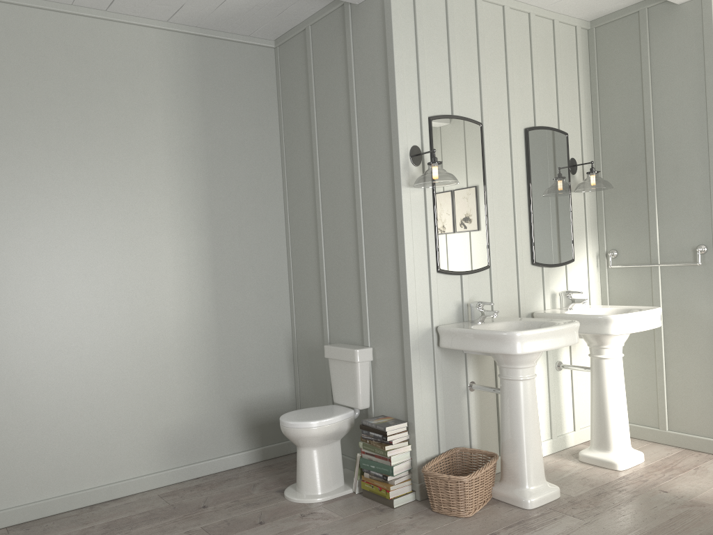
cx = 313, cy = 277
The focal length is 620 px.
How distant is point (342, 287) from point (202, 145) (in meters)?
1.25

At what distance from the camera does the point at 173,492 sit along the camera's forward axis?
3.55 metres

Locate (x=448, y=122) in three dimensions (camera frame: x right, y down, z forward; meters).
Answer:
(0.74, -0.85, 3.37)

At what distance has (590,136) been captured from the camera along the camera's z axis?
13.6 feet

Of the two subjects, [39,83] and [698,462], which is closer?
[39,83]

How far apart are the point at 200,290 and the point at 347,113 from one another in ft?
4.54

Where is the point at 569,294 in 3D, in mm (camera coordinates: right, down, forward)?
(1580, 106, 3792)

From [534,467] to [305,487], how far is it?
120cm

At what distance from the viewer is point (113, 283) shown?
352 cm

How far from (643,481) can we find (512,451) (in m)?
0.80

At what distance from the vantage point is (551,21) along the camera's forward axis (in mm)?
3926

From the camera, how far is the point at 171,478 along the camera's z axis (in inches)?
145

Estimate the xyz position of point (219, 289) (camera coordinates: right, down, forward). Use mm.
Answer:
(-593, 78, 3892)

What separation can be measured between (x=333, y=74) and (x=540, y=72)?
1327 mm

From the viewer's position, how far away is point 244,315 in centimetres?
398

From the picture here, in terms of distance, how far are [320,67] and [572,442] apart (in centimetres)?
285

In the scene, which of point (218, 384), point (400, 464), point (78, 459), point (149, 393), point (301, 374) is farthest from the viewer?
point (301, 374)

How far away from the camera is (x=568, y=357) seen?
397cm

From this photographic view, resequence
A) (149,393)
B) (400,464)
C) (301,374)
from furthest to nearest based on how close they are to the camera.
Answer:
(301,374) > (149,393) > (400,464)

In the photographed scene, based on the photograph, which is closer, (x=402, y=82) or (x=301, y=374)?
(x=402, y=82)

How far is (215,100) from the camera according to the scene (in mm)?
3898

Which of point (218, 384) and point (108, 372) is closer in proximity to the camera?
point (108, 372)

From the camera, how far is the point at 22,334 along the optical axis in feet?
10.7
